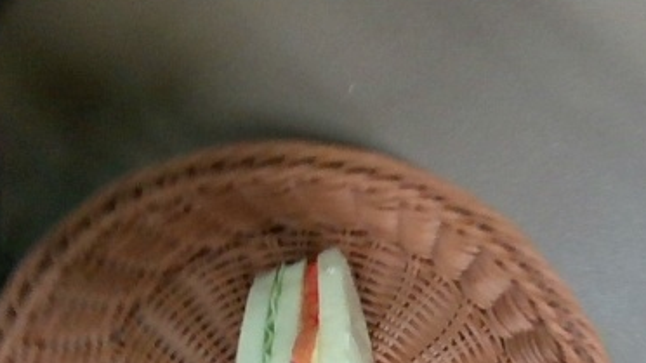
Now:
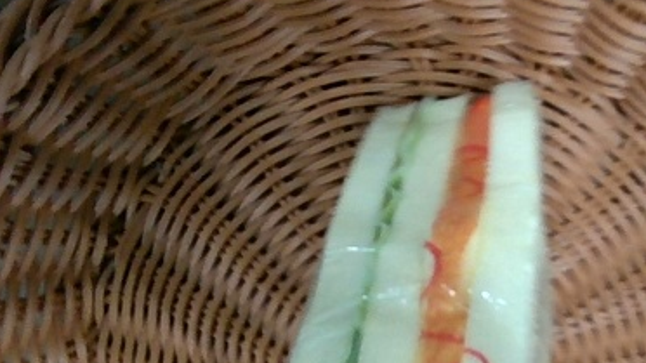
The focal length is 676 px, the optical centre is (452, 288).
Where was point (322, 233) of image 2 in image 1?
[231, 359]
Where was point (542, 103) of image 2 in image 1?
[349, 255]
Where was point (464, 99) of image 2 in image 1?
[302, 263]
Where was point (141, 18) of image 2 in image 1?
[95, 258]
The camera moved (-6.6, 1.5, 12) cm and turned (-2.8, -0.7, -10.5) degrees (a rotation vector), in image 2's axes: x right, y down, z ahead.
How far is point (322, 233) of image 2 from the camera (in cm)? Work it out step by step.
In image 1: (231, 359)
Lens distortion: small
Corrected for the turn = (231, 359) rotated by (2.8, 0.7, 10.5) degrees = (234, 285)
Parallax in x = 234 - 322 = -88 px
Pixels from centre = 234 - 452 = -218 px
Depth = (focal length * move right - pixels from centre * move ahead) / parallax = (676 * (-6.6) - (-218) * 12) / (-88) = (-4461.6 - (-2616)) / (-88) = -1845.6 / (-88) = 21.0 cm
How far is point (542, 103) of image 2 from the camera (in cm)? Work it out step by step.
In image 1: (349, 255)
Lens distortion: small
Corrected for the turn = (349, 255) rotated by (2.8, 0.7, 10.5) degrees = (368, 205)
Parallax in x = 368 - 542 = -174 px
Pixels from centre = 368 - 452 = -84 px
Depth = (focal length * move right - pixels from centre * move ahead) / parallax = (676 * (-6.6) - (-84) * 12) / (-174) = (-4461.6 - (-1008)) / (-174) = -3453.6 / (-174) = 19.8 cm
